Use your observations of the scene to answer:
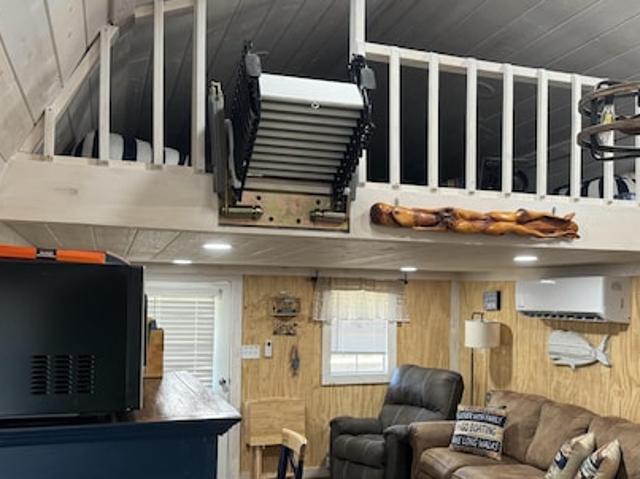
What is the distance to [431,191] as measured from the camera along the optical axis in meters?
3.14

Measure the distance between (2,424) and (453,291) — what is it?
5863mm

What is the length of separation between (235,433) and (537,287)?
2.97 metres

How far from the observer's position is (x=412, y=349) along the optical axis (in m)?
6.84

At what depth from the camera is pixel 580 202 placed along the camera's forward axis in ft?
11.1

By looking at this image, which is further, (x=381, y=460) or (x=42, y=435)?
(x=381, y=460)

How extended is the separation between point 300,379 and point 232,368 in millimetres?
647

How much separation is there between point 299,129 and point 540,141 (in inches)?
51.4

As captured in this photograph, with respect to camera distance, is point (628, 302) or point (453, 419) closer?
point (628, 302)

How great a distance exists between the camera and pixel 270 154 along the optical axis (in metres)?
2.75

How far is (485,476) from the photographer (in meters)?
4.54

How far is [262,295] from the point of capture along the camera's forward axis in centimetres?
641

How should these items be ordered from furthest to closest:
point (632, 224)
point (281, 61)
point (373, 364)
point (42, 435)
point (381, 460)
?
point (373, 364) > point (381, 460) > point (281, 61) > point (632, 224) > point (42, 435)

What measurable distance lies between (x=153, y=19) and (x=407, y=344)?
4.58 metres

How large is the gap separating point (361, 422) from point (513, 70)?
3.73 meters

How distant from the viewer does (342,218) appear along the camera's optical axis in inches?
117

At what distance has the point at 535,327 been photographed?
5713mm

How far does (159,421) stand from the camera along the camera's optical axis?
4.84 feet

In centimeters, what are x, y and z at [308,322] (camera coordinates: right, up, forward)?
(-10, -78, 652)

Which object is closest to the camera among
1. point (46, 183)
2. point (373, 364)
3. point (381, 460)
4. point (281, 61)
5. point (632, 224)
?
point (46, 183)

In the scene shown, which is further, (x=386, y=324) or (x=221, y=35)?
(x=386, y=324)

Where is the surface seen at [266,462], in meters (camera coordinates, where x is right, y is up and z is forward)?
(-0.48, -2.00, 6.21)

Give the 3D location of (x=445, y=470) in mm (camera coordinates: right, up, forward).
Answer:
(907, -1674, 4919)
